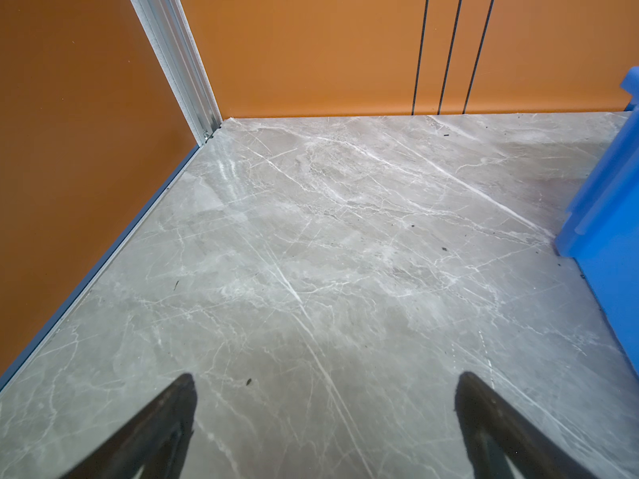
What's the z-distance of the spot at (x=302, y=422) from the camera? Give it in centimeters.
Estimated at 15.8 cm.
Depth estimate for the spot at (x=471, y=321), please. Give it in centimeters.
Looks like 18.0 cm.
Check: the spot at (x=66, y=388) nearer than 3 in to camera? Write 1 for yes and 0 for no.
0
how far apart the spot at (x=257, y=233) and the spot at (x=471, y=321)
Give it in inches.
Somewhere around 7.6 in.
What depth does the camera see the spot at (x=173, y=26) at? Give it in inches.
It's about 14.6 in away.
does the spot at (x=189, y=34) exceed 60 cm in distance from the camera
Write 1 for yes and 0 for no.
0
